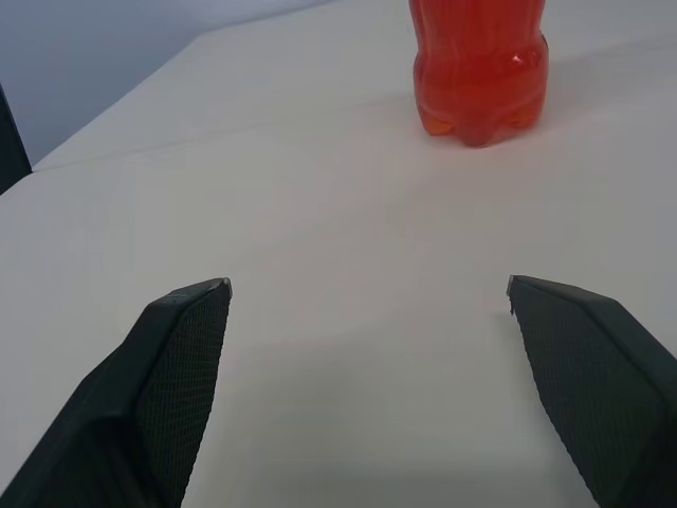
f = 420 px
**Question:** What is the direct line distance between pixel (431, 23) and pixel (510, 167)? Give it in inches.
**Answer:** 2.8

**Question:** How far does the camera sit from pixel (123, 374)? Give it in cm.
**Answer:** 6.2

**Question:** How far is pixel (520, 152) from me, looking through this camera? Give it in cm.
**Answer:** 18.1

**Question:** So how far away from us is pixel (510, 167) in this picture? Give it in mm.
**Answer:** 176

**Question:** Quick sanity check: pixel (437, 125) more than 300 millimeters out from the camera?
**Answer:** No

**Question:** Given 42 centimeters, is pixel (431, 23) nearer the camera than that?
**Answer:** Yes

